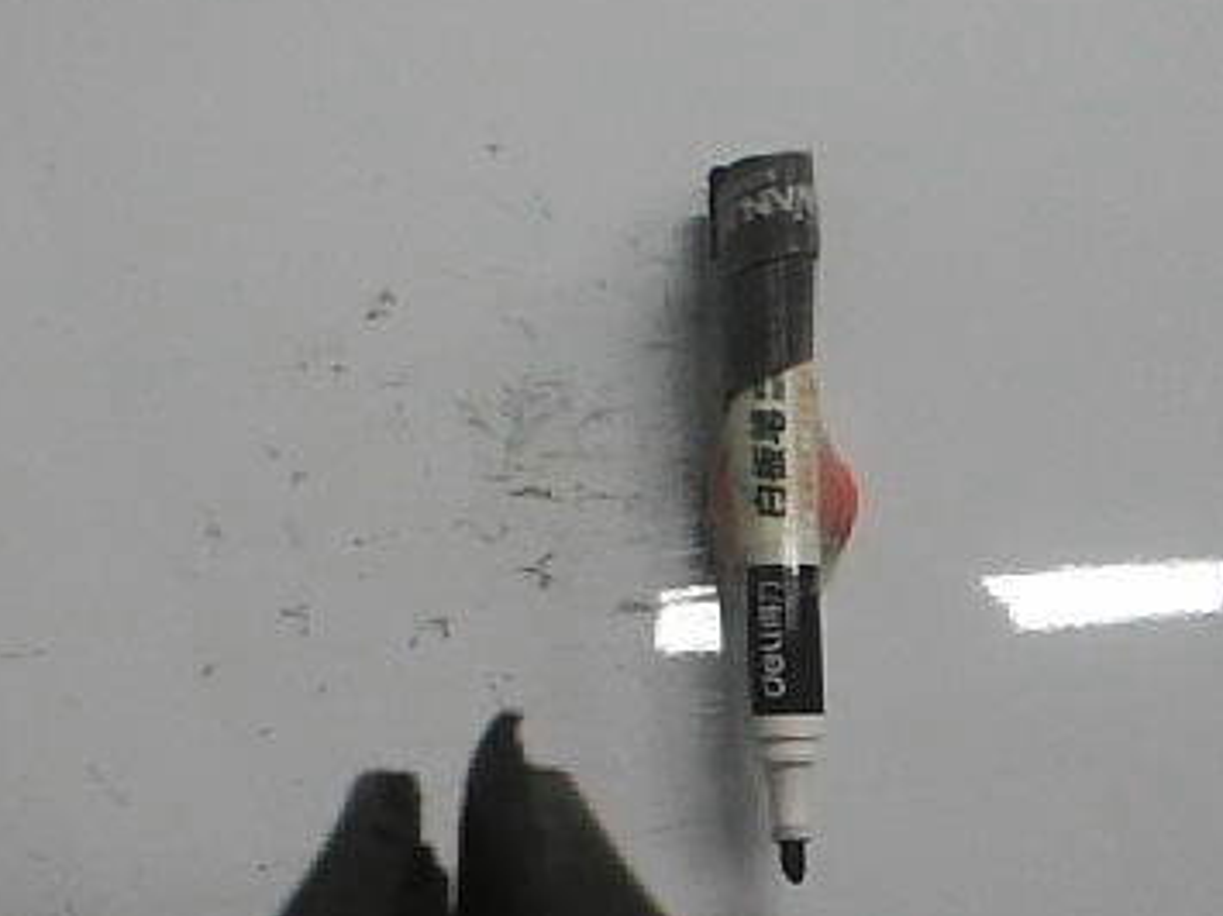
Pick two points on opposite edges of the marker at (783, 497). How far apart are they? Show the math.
Actual size ≈ 13.6 cm
Endpoints: (783, 153), (783, 869)
Apparent size = 869 − 153 = 716 px
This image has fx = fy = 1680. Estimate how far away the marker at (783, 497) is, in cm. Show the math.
Distance = focal length × actual size ÷ apparent size = 1680 × 13.6 ÷ 716 = 31.9 cm
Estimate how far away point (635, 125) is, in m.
0.355
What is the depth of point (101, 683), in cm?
34.2
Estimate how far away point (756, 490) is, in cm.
31.9
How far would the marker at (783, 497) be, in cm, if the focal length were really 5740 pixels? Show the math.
Distance = focal length × actual size ÷ apparent size = 5740 × 13.6 ÷ 716 = 109.0 cm
